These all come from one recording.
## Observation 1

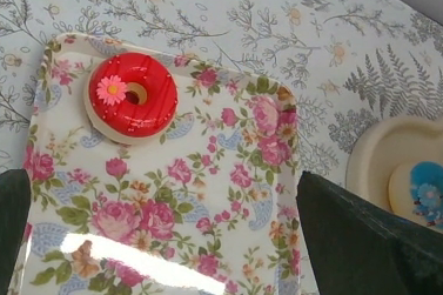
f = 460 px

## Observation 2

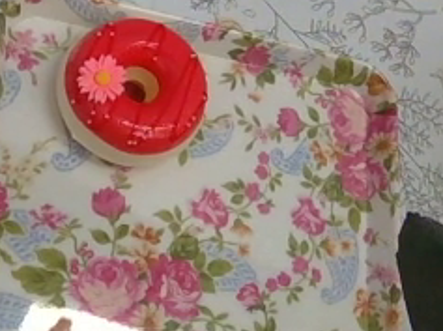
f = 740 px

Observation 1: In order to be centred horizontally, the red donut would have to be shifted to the right.
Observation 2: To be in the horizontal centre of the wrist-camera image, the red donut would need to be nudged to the right.
